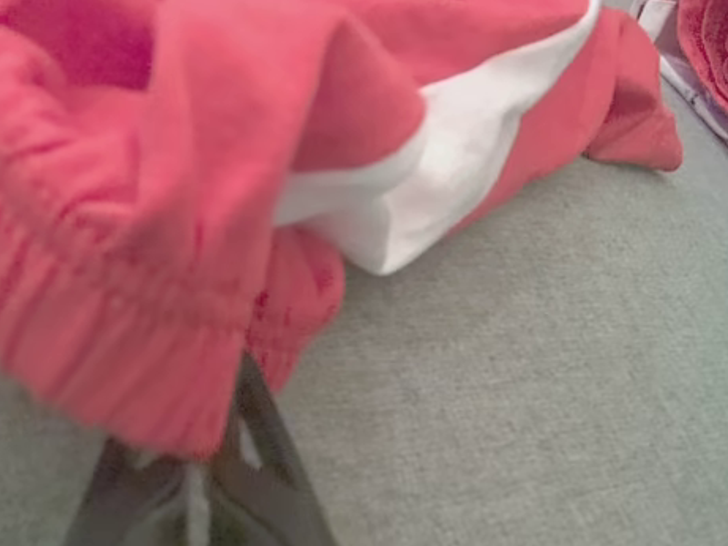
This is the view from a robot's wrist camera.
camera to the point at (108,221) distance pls ~69mm
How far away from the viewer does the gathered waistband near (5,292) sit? ~72mm
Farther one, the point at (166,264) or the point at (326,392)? the point at (326,392)
